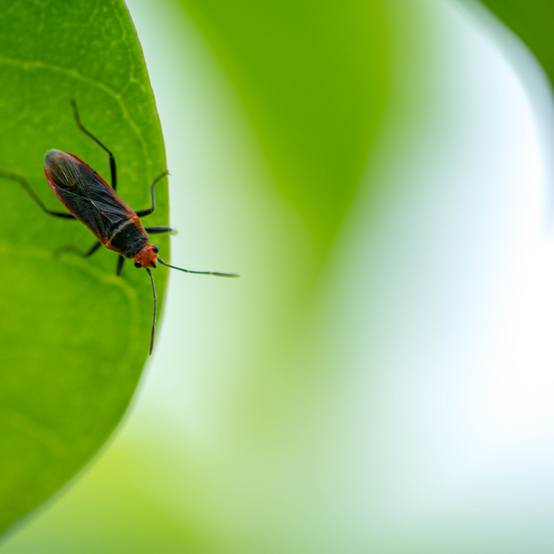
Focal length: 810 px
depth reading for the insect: 65 millimetres
